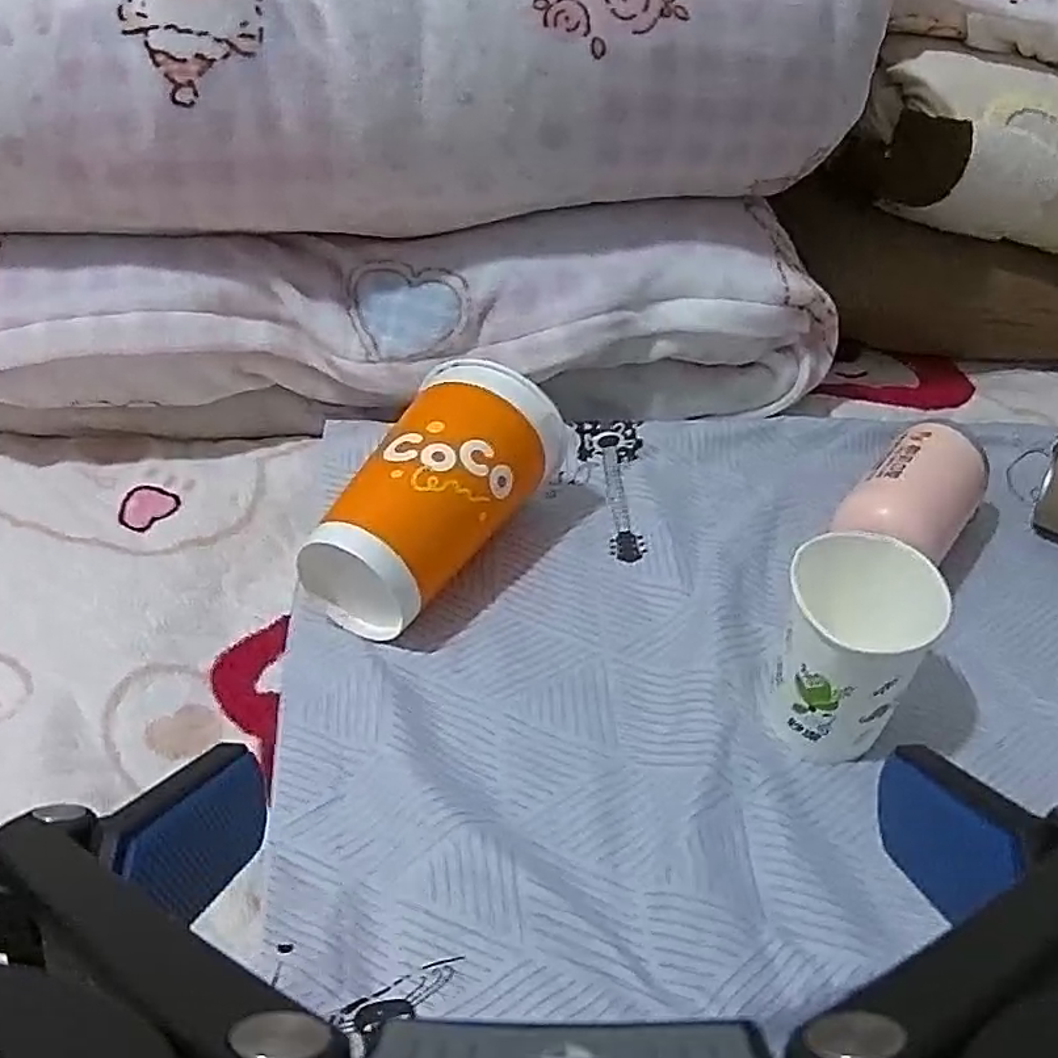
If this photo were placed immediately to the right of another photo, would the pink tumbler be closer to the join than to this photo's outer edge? No.
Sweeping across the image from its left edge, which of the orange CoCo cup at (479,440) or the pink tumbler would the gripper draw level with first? The orange CoCo cup.
